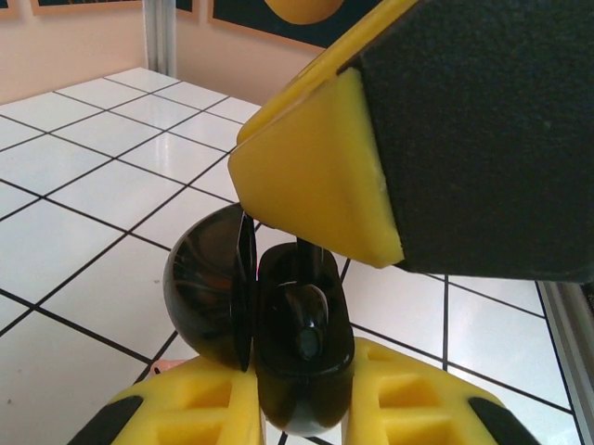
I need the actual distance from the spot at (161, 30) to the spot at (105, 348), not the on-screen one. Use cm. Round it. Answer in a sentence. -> It comes to 64 cm.
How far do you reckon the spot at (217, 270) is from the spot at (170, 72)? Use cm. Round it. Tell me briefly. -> Roughly 78 cm.
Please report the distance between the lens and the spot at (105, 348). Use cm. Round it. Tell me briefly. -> About 25 cm from the camera.
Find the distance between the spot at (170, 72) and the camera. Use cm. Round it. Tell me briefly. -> Estimated at 74 cm.
